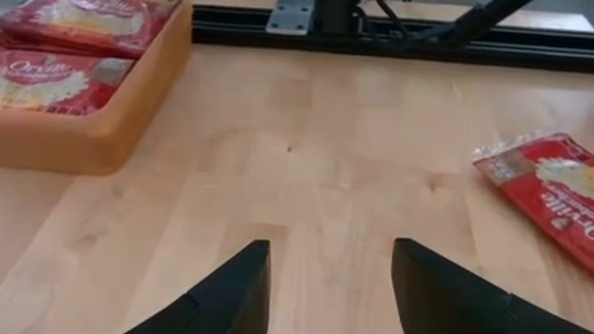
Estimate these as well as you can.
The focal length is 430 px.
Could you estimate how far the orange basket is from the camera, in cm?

37.1 cm

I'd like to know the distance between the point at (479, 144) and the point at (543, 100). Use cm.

12.1 cm

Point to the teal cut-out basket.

There isn't a teal cut-out basket in this view.

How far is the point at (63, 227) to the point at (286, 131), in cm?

21.0 cm

